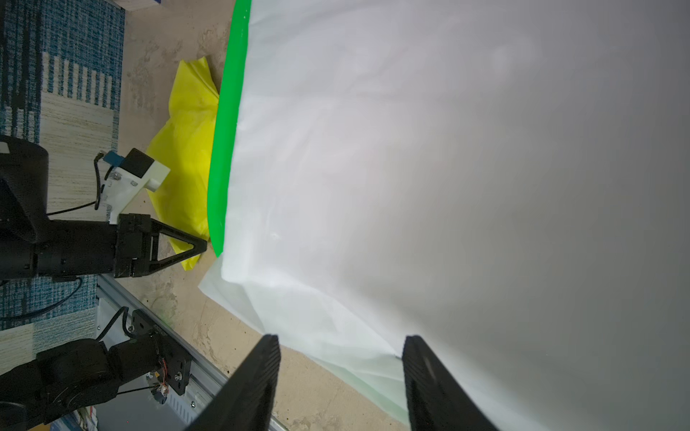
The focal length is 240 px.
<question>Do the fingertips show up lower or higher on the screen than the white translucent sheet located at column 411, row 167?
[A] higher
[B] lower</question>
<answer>[B]</answer>
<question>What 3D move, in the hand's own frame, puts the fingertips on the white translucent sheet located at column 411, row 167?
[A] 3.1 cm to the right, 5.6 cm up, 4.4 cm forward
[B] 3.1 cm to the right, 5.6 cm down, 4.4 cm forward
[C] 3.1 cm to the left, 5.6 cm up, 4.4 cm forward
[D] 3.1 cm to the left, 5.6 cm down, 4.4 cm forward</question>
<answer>[A]</answer>
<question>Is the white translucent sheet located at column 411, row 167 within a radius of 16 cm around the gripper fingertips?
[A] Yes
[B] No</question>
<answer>[A]</answer>
